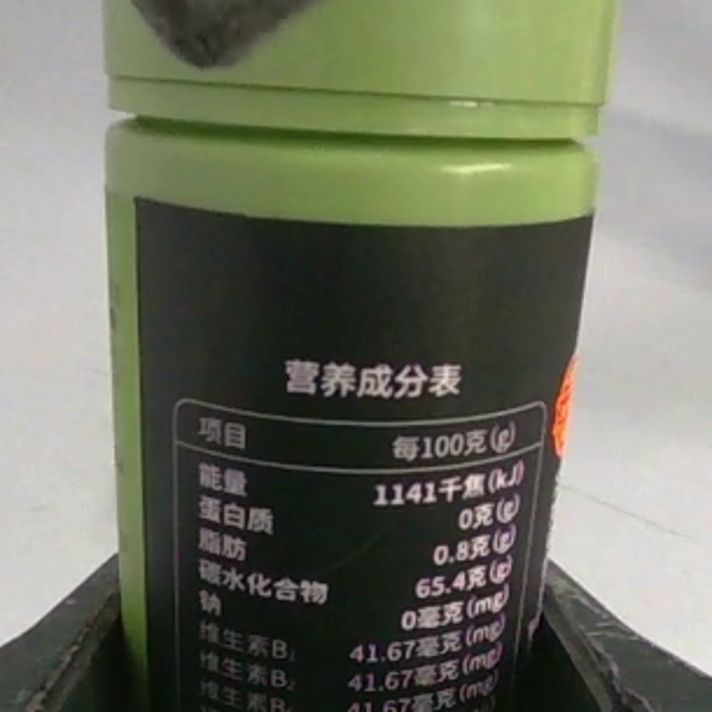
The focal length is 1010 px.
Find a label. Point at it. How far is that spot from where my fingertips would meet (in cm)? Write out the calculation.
Where the fingertips would meet: pixel (339, 578), depth: about 14.9 cm
Label: pixel (353, 348), depth: about 8.4 cm
Forward = object depth - fingertip depth = 8.4 - 14.9 = -6.5 cm
Right of the fingertips: about 0.2 cm
Down from the fingertips: about -2.7 cm
Distance = sqrt(forward^2 + right^2 + down^2) = sqrt((-6.5)^2 + 0.2^2 + (-2.7)^2) = 7.0 cm
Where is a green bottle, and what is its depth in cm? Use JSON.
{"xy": [353, 178], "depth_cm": 7.9}
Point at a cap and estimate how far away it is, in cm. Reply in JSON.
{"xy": [456, 45], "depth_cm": 7.7}
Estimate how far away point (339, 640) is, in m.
0.09
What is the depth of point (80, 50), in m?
0.51
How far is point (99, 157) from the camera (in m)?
0.48
